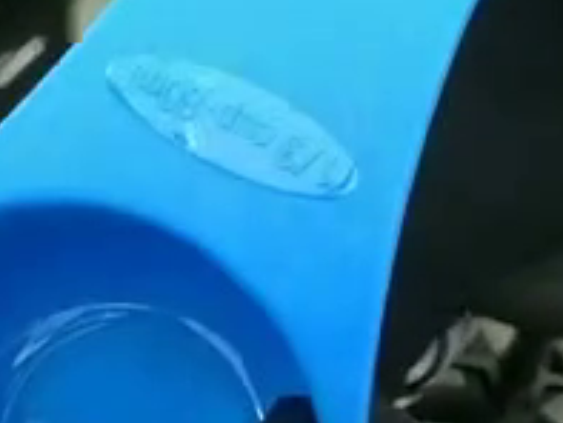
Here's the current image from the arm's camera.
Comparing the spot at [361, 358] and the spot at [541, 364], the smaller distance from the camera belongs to the spot at [361, 358].
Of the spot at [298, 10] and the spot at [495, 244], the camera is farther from the spot at [495, 244].
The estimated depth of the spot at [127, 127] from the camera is 111 mm.
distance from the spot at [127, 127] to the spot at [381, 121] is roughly 31 mm
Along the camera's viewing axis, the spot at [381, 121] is 116 mm out.
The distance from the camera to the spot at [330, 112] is 116 mm.
